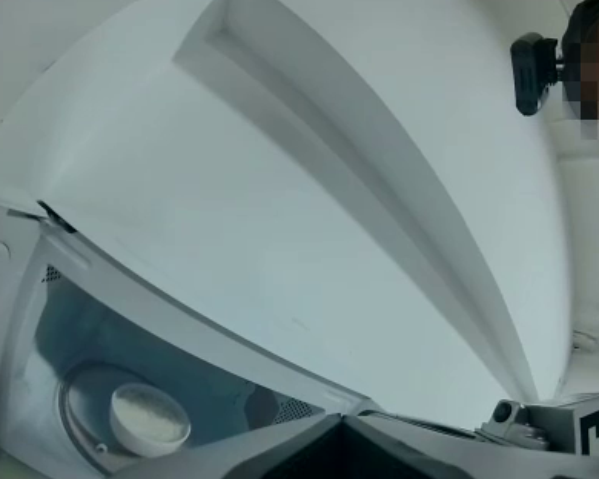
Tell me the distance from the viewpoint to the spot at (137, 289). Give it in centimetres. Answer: About 14.9 centimetres from the camera.
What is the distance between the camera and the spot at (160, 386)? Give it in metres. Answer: 0.322 metres or so.
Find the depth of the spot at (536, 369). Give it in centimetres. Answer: It's about 80.4 centimetres away.
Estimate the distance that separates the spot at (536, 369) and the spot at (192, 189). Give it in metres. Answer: approx 1.867 metres
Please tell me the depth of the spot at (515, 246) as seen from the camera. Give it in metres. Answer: About 0.612 metres.
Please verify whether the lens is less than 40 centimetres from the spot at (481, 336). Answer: no
